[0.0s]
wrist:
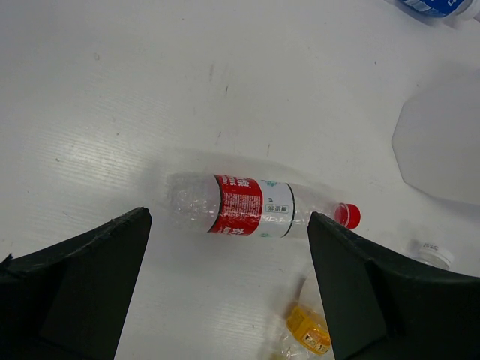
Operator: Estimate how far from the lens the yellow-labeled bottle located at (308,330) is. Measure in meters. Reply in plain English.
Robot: The yellow-labeled bottle located at (308,330) sits about 0.33 metres away.
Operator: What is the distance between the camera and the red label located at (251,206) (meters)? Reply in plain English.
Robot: Approximately 0.29 metres.
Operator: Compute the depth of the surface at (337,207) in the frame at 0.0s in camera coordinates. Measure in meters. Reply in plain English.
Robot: It's 0.36 metres away.
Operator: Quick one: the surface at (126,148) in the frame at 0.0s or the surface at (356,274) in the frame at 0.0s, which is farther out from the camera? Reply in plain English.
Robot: The surface at (126,148) in the frame at 0.0s, I'd say.
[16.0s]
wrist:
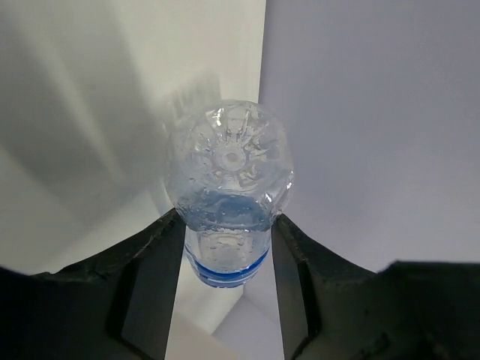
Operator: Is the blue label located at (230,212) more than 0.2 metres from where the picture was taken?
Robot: No
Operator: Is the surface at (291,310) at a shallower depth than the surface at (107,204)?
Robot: Yes
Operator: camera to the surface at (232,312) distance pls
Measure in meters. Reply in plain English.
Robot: Around 0.79 metres.
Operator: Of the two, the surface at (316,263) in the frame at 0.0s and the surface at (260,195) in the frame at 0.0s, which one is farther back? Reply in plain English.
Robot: The surface at (260,195) in the frame at 0.0s is farther.
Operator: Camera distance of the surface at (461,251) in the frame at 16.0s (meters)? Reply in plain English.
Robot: Looks like 0.20 metres.
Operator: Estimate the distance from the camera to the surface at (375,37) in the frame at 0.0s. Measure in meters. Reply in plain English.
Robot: I'd estimate 0.41 metres.
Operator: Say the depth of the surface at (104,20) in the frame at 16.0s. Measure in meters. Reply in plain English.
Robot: Somewhere near 0.09 metres.
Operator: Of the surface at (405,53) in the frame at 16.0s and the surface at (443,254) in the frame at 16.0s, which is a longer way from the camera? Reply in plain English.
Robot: The surface at (443,254) in the frame at 16.0s sits farther back.
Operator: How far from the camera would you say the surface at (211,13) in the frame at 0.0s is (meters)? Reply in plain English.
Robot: Looks like 0.34 metres.
